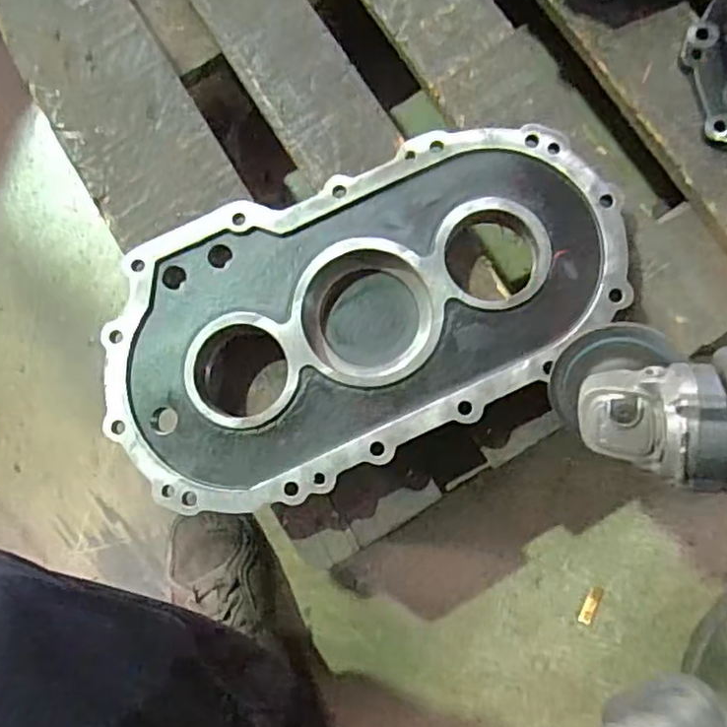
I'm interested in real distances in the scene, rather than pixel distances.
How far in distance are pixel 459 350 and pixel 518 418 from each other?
0.241 feet

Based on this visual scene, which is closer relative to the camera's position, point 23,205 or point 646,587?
point 646,587

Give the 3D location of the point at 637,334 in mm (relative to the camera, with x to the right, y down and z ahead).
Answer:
(189, -20, 456)

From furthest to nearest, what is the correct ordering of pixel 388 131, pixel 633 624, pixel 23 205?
pixel 23 205
pixel 633 624
pixel 388 131

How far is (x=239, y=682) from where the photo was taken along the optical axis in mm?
505

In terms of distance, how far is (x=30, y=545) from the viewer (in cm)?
71.5

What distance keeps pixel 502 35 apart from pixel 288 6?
190 mm

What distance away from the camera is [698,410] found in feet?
1.239

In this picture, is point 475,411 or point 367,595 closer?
point 475,411

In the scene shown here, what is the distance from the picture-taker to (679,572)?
0.626 metres

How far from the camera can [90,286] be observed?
727 mm

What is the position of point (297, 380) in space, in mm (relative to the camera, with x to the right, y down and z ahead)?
(-50, 13, 509)

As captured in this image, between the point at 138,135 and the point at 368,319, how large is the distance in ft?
0.880

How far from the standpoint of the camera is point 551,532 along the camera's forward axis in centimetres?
64.6

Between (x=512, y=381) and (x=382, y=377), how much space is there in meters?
0.097

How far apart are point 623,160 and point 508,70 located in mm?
174

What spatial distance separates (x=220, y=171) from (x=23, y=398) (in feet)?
1.184

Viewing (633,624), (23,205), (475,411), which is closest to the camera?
(475,411)

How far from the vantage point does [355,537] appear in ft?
1.753

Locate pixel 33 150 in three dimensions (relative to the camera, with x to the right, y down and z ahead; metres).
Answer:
(-0.375, -0.243, 0.757)

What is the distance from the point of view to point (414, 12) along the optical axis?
56.6 cm

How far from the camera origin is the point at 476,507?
66.2 cm

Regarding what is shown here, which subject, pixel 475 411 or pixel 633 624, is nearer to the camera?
pixel 475 411
